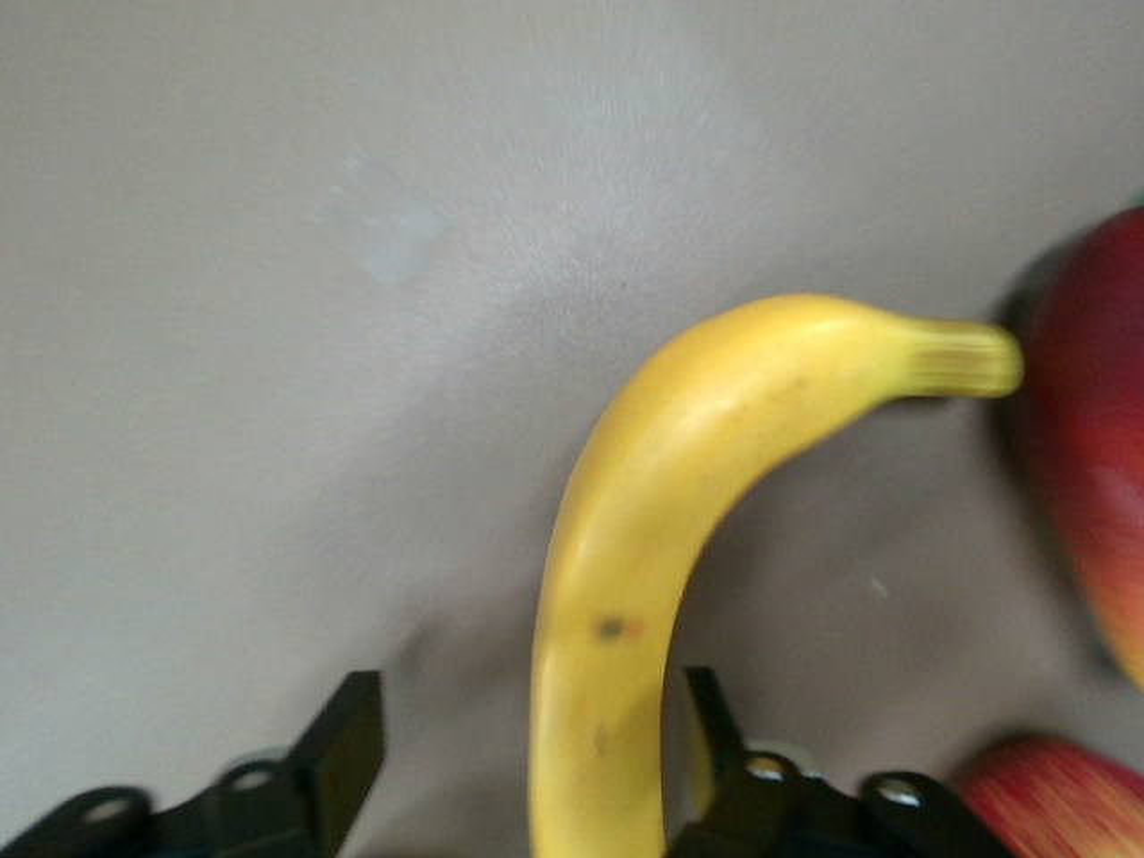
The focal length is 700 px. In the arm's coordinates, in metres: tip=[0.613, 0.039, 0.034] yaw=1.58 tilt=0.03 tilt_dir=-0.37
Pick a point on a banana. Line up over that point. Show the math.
Banana: pixel (769, 376)
Where the gripper would land: (534, 698)
Offset right in the image: about 0.055 m
Offset up in the image: about 0.075 m
Image right, in the arm's axes = (cos(yaw), sin(yaw)) = (cos(1.58), sin(1.58)) = (-0.009, 1.000)
Image up, in the arm's axes = (-sin(yaw), cos(yaw)) = (-1.000, -0.009)
Move = offset right * image right + offset up * image up = 0.055 * (-0.009, 1.000) + 0.075 * (-1.000, -0.009) = (-0.075, 0.054) m
New position = tip + move = (0.613, 0.039) + (-0.075, 0.054) = (0.538, 0.093) m
Distance to move = sqrt((-0.075)^2 + 0.054^2) = 0.092 m
Lined up already (within 0.02 m)? 0.092 >= 0.02, so no
